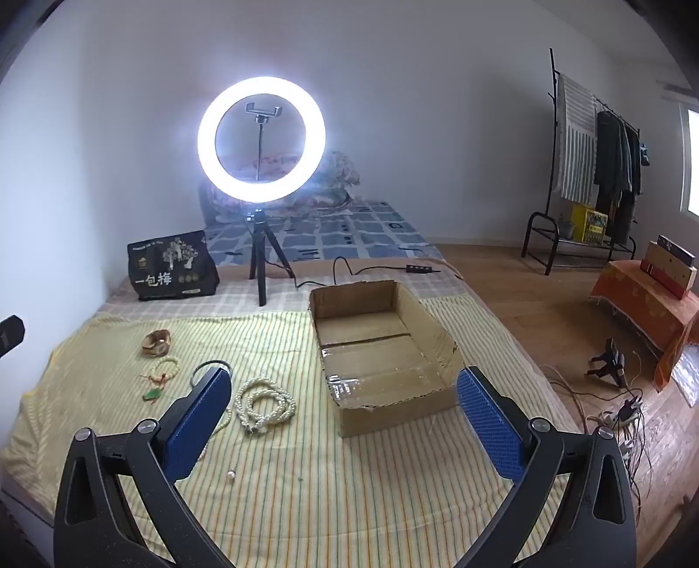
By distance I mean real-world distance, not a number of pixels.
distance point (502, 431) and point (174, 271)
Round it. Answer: 67 centimetres
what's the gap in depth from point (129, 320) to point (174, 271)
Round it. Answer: 8 centimetres
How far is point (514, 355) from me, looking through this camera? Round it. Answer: 39 centimetres
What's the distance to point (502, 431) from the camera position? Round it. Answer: 7 centimetres
